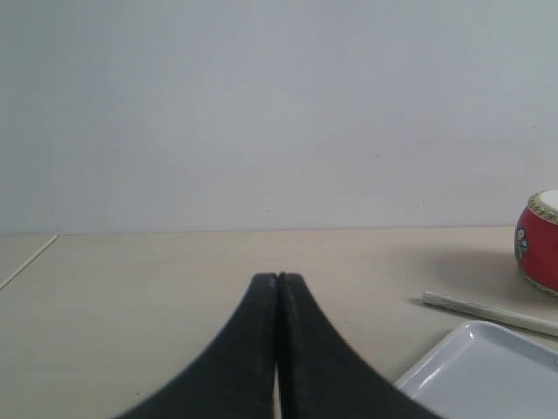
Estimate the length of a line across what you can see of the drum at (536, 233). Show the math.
Physical size ≈ 11.3 cm
Opposite edges: (536, 194), (536, 285)
Size in pixels = 285 - 194 = 91 px
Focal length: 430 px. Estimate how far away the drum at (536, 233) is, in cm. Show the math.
Depth = focal length · physical size / size in pixels = 430 · 11.3 / 91 = 53.4 cm
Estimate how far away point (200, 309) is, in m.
0.515
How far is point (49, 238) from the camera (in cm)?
71.3
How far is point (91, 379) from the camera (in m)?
0.414
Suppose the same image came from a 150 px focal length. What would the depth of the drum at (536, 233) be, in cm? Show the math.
Depth = focal length · physical size / size in pixels = 150 · 11.3 / 91 = 18.6 cm
